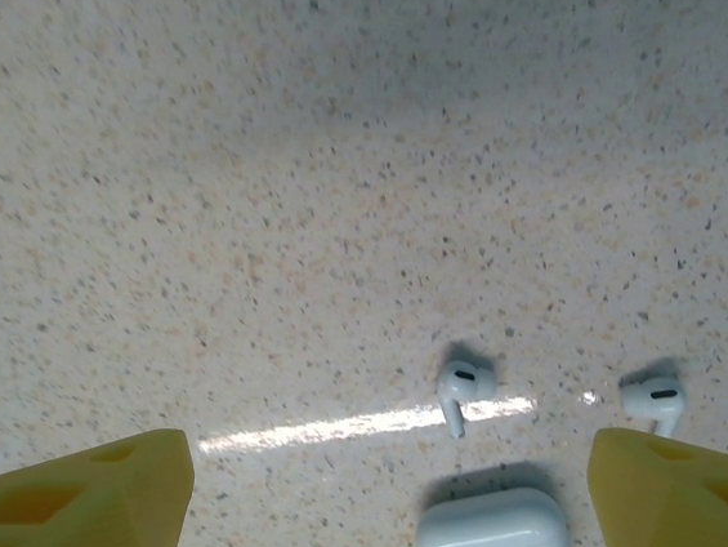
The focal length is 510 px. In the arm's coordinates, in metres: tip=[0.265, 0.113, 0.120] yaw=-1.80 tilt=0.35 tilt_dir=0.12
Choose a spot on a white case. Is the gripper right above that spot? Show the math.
White case: pixel (495, 534)
Going straight down, the gripper lands at: (421, 317)
Gap right in the image ~ 0.030 m
Gap up in the image ~ -0.084 m
Image right, in the arm's axes = (cos(yaw), sin(yaw)) = (cos(-1.80), sin(-1.80)) = (-0.227, -0.974)
Image up, in the arm's axes = (-sin(yaw), cos(yaw)) = (0.974, -0.227)
Move = gap right * image right + gap up * image up = 0.030 * (-0.227, -0.974) + (-0.084) * (0.974, -0.227) = (-0.089, -0.010) m
New position = tip + move = (0.265, 0.113) + (-0.089, -0.010) = (0.176, 0.103) m
Distance to move = sqrt((-0.089)**2 + (-0.010)**2) = 0.090 m
Lined up (within 0.02 m)? 0.090 >= 0.02, so no
